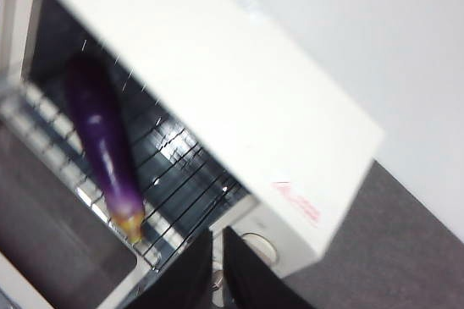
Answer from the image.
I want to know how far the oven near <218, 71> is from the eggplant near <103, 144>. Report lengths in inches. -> They're about 5 inches apart.
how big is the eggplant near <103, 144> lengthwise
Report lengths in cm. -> Around 19 centimetres, longest side.
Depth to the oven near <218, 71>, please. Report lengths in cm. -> Roughly 35 centimetres from the viewpoint.
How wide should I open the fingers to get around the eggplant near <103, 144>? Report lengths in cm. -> Probably around 4 centimetres.
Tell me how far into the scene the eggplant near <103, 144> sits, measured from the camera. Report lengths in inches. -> 14 inches, roughly.
